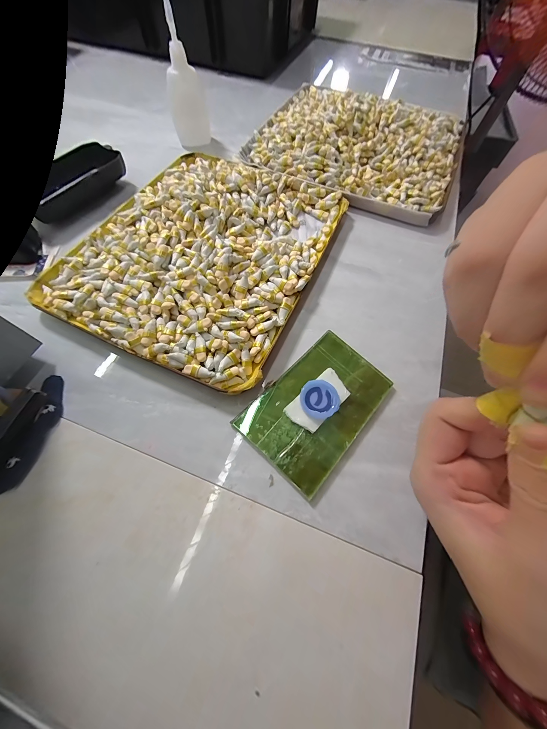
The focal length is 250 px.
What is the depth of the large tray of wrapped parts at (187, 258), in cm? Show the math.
Edge pixels: (40, 274), (258, 383)
True size ≈ 22.2 cm
Size in the image = √((258 - 40)² + (383 - 274)²) = 244 px
Depth = focal length × true size / size in the image = 250 × 22.2 / 244 = 22.7 cm
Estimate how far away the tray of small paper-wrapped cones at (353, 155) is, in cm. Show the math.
Edge pixels: (243, 145), (444, 206)
True size ≈ 26.0 cm
Size in the image = √((444 - 243)² + (206 - 145)²) = 210 px
Depth = focal length × true size / size in the image = 250 × 26.0 / 210 = 31.0 cm
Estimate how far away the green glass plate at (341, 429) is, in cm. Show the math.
Edge pixels: (368, 361), (269, 462)
True size ≈ 10.0 cm
Size in the image = √((368 - 269)² + (462 - 361)²) = 141 px
Depth = focal length × true size / size in the image = 250 × 10.0 / 141 = 17.7 cm
